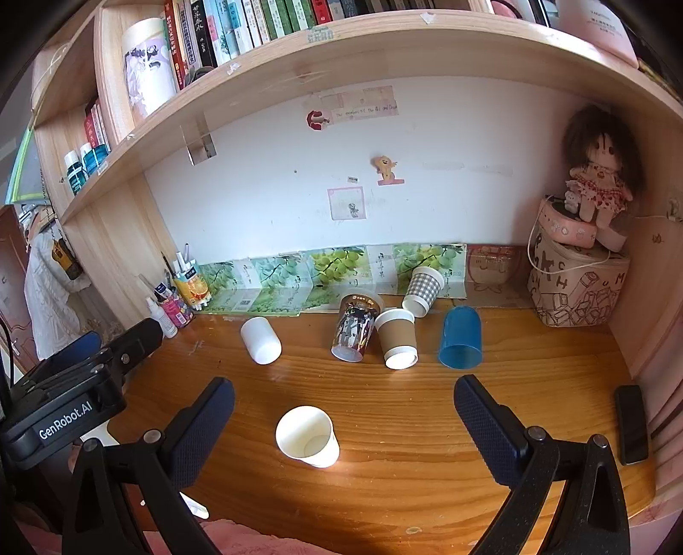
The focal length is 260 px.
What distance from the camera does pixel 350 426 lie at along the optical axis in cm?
35.9

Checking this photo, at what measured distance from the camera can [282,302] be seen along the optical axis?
0.626m

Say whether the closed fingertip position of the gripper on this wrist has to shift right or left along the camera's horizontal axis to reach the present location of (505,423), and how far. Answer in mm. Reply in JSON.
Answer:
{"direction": "right", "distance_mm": 52}

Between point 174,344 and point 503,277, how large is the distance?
2.727 ft

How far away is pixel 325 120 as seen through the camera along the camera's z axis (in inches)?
15.37

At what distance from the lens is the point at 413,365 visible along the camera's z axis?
16.58 inches

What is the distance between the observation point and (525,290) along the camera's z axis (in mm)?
483

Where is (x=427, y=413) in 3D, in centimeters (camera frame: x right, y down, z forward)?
(12.0, 16.5, 34.9)

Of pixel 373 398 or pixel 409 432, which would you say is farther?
pixel 373 398

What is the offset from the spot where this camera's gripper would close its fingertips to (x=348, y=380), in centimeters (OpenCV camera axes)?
(0.3, 9.5, 29.6)

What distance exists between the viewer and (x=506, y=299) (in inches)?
18.93

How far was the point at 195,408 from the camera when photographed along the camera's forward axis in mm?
79

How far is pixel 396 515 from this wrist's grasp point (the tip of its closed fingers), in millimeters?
265

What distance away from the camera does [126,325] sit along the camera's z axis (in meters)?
0.500

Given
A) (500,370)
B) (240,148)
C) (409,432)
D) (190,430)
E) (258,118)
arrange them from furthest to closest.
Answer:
(240,148), (258,118), (500,370), (409,432), (190,430)

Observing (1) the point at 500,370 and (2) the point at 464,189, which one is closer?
(1) the point at 500,370

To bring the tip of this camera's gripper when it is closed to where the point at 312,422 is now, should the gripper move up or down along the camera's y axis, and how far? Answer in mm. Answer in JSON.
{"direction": "down", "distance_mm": 125}

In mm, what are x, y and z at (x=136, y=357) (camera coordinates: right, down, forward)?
(-105, 28, 99)

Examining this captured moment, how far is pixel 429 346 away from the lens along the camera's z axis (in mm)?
443

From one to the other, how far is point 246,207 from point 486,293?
0.564m

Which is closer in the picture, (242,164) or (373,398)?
(373,398)

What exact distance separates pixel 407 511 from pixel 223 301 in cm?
66.9

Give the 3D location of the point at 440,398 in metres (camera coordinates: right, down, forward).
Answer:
(0.143, 0.148, 0.363)

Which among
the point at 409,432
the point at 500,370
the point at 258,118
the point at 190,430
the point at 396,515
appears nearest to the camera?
the point at 190,430

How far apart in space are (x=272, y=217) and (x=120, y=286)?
1.433 ft

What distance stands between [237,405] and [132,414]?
31.5cm

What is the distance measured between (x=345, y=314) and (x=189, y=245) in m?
0.528
